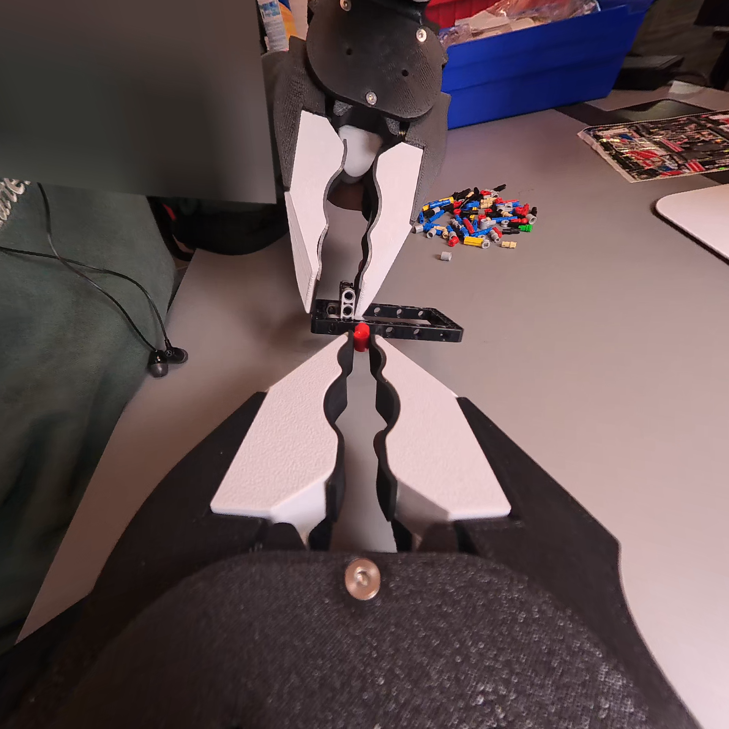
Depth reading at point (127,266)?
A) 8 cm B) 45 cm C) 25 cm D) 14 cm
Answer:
C
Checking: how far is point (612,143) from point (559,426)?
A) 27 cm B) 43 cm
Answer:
B
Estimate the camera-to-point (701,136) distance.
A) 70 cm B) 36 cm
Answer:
B
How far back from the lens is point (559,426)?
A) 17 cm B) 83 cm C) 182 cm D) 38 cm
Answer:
A
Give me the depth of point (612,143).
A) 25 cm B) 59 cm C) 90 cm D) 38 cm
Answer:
D
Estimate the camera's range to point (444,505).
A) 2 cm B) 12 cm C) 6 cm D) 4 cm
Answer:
C
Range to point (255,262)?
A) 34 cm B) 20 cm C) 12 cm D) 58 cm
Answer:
A
